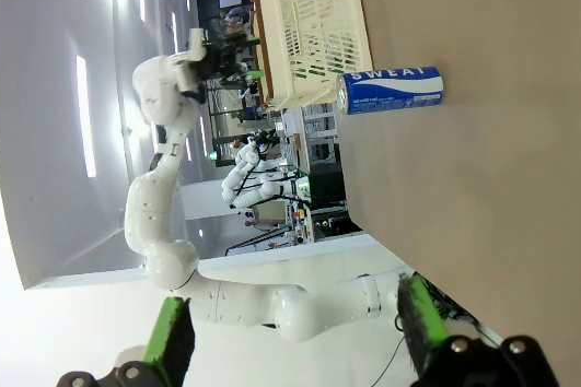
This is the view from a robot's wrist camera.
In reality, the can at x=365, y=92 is 49 mm wide.
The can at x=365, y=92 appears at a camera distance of 457 mm.
